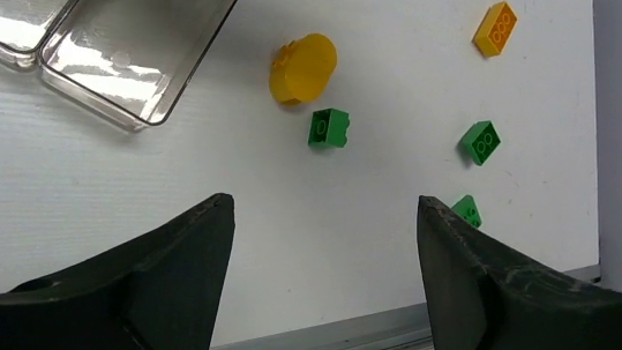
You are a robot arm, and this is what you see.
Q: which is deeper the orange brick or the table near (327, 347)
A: The orange brick
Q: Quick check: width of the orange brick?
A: 0.041 m
